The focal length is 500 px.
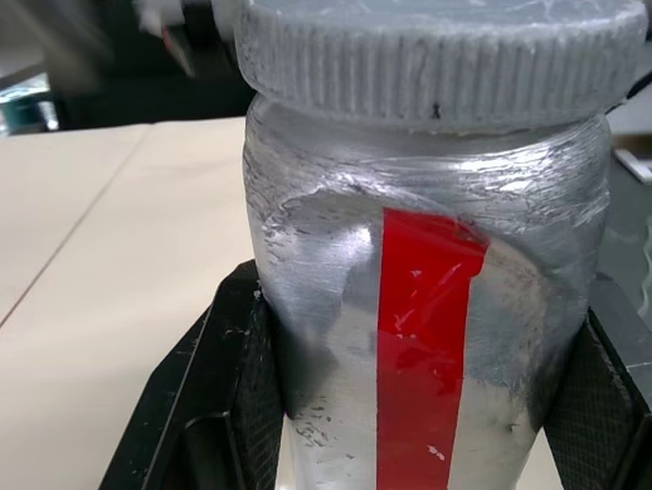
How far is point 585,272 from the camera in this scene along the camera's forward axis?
0.06 meters

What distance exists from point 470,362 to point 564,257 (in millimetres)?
18

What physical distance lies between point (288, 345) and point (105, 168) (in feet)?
1.67

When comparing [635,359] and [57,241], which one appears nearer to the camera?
[635,359]

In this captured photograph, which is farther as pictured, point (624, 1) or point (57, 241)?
point (57, 241)

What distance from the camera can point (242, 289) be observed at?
7.7 cm

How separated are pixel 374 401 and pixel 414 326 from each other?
0.049ft

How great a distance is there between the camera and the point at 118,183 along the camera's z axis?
0.49 m

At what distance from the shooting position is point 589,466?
66mm

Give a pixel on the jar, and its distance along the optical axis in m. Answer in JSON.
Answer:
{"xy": [426, 340], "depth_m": 0.062}

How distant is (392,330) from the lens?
0.205 ft

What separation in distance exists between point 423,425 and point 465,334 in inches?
0.68

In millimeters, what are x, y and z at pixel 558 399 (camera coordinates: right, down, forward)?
(36, 24, 76)

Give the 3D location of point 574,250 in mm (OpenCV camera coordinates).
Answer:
(31, 1, 59)

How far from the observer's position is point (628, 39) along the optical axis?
0.05m

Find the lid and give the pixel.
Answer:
(438,42)

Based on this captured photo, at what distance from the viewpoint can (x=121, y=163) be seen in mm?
532

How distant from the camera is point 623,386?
0.194 ft
